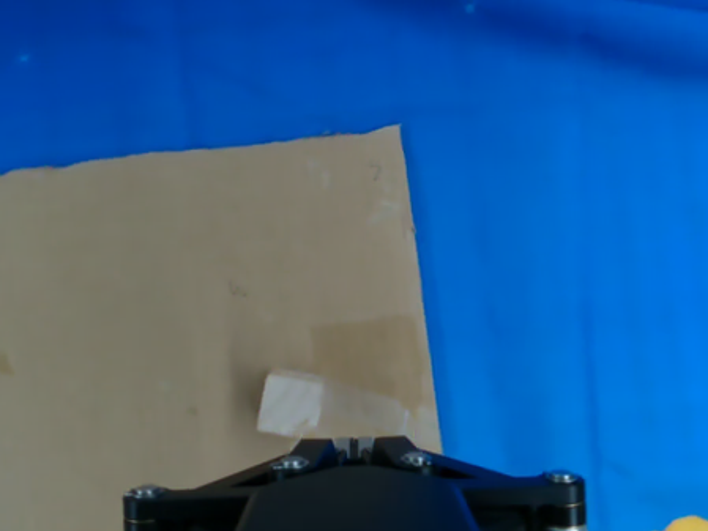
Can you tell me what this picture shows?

A black gripper at the bottom edge is seen over a piece of brown cardboard lying on a bright blue sheet, with a bit of something yellow-orange in the bottom right corner.

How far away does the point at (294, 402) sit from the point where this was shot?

About 374 mm.

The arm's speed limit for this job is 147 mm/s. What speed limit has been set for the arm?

147 mm/s

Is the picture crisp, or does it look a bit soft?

It looks a bit soft, with slightly blurred detail.

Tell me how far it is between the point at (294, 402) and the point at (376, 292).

About 80 mm.

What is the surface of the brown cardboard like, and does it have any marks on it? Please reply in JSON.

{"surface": "mostly plain", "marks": ["small faint scuffs", "darker tan patch", "whitish patch near the gripper"]}

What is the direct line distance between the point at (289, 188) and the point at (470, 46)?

About 135 mm.

